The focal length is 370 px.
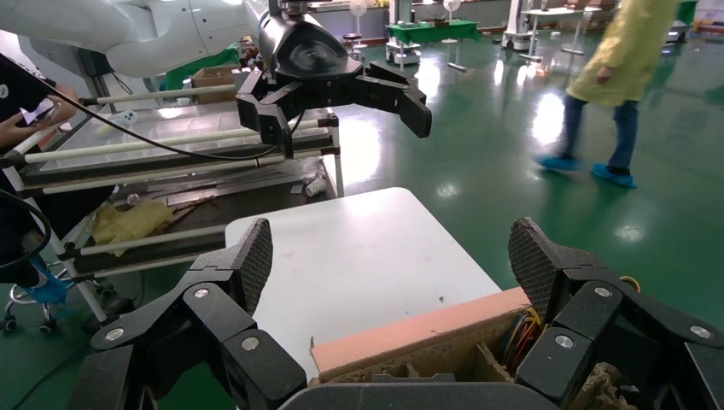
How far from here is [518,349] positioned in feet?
1.382

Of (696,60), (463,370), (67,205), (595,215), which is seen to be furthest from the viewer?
(696,60)

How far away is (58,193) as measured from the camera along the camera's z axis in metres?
1.320

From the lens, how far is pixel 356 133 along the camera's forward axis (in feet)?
11.291

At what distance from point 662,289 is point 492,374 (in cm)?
186.2

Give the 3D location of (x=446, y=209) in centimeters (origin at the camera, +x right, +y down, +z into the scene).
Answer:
(51.6, 0.6, 237.2)

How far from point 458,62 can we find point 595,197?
11.789 ft

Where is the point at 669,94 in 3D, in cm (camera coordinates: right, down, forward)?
(326.5, -122.5, 394.9)

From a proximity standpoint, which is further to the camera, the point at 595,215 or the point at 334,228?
the point at 595,215

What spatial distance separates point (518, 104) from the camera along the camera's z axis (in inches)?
152.47

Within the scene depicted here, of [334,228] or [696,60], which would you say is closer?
[334,228]

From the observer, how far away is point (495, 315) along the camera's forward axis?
0.439 metres

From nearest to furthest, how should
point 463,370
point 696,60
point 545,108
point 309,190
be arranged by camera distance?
point 463,370, point 309,190, point 545,108, point 696,60

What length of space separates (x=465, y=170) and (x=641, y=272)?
1280 mm

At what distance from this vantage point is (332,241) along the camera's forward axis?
1027 millimetres

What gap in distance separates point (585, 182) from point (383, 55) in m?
4.351

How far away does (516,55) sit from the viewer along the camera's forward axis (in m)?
5.623

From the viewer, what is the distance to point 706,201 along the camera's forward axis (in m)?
2.317

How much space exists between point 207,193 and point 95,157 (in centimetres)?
56.0

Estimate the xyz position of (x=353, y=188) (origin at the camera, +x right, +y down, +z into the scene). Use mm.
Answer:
(-84, -144, 2633)

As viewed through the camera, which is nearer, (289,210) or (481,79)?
(289,210)

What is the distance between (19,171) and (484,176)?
2.483 meters

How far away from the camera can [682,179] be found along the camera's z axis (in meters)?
2.541
